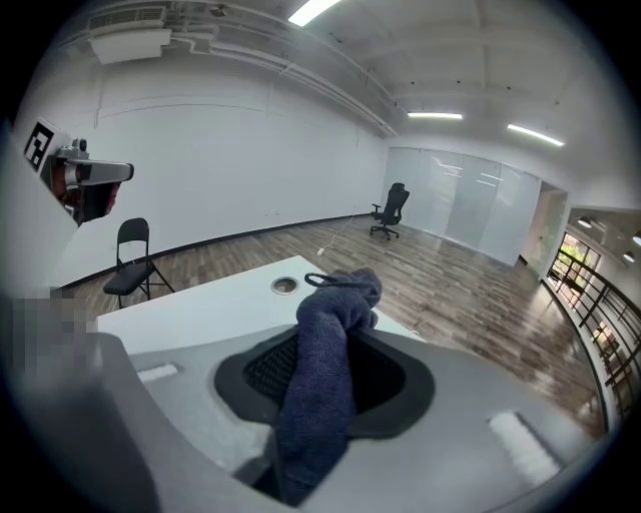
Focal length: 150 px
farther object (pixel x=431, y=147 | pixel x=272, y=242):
Pixel x=431, y=147.
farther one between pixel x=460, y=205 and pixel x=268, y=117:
Pixel x=460, y=205.
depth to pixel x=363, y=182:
3.79m.
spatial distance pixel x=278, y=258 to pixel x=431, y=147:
4.38m.
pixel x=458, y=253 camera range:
2.47m.
